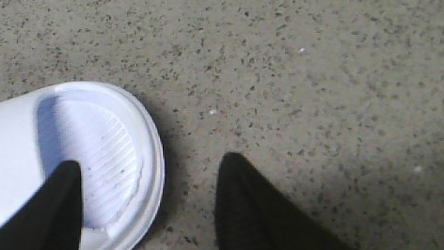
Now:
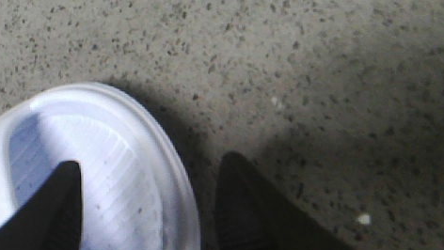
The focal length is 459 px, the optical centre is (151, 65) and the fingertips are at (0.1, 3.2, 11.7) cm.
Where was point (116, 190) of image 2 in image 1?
[106, 157]
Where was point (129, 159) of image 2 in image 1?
[122, 136]
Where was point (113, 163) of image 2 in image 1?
[108, 138]
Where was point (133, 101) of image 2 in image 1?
[133, 100]
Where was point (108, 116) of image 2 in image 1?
[115, 103]
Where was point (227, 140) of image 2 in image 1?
[192, 143]
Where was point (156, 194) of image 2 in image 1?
[138, 161]
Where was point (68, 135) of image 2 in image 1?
[78, 115]
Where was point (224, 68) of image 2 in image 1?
[200, 94]
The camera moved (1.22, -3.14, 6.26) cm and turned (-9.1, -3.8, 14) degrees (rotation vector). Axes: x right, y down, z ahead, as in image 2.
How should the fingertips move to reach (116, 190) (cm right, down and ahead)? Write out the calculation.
Match in image 1: (106, 157)
Lens distortion: small
With the camera's turn undone = (106, 157) rotated by (9.1, 3.8, -14) degrees = (151, 88)
Shift in y = 88 − 190 = -102 px
Pixels from centre = 88 − 65 = 23 px
Depth = (focal length × move down − pixels from centre × move ahead) ÷ shift = (459 × (-3.14) − 23 × 6.26) ÷ (-102) = (-1441.26 − 143.98) ÷ (-102) = -1585.24 ÷ (-102) = 15.5 cm
Right of the camera = (x − centre x) × depth ÷ focal length = (116 − 151) × 15.5 ÷ 459 = -1.2 cm
Down from the camera = (y − centre y) × depth ÷ focal length = (190 − 65) × 15.5 ÷ 459 = 4.2 cm
Offset = (right, down, depth) − fingertips = (-1.2, 4.2, 15.5) − (0.1, 3.2, 11.7) = (-1.3, 1.0, 3.8) cm
Between the fingers? no
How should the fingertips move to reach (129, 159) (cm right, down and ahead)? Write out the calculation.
Match in image 1: (122, 136)
Lens distortion: small
With the camera's turn undone = (122, 136) rotated by (9.1, 3.8, -14) degrees = (161, 64)
Shift in y = 64 − 159 = -95 px
Pixels from centre = 64 − 65 = -1 px
Depth = (focal length × move down − pixels from centre × move ahead) ÷ shift = (459 × (-3.14) − (-1) × 6.26) ÷ (-95) = (-1441.26 − (-6.26)) ÷ (-95) = -1435 ÷ (-95) = 15.1 cm
Right of the camera = (x − centre x) × depth ÷ focal length = (129 − 151) × 15.1 ÷ 459 = -0.7 cm
Down from the camera = (y − centre y) × depth ÷ focal length = (159 − 65) × 15.1 ÷ 459 = 3.1 cm
Offset = (right, down, depth) − fingertips = (-0.7, 3.1, 15.1) − (0.1, 3.2, 11.7) = (-0.8, -0.1, 3.4) cm
Between the fingers? no
